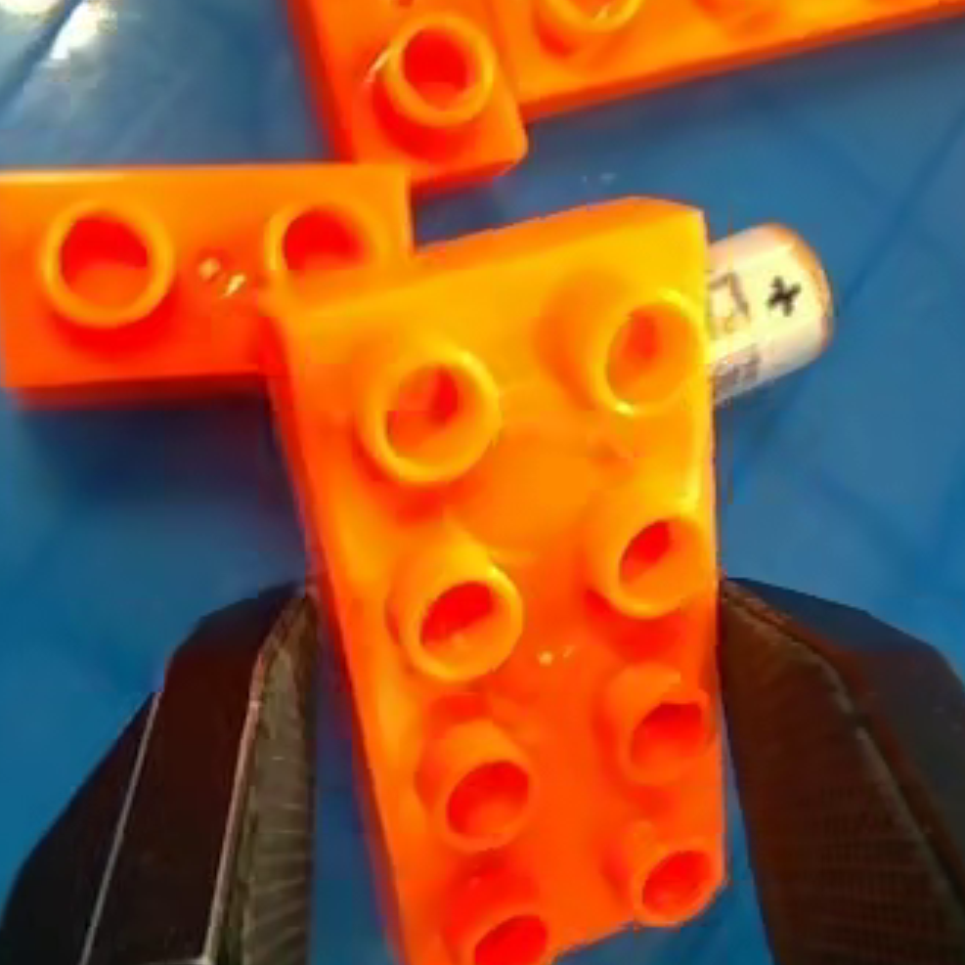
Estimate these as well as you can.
max dimension of the orange eight-stud brick @ (547,585) (inches):
2.3
width across the orange eight-stud brick @ (547,585) (inches):
1.2
camera range to the orange eight-stud brick @ (547,585) (inches):
3.6
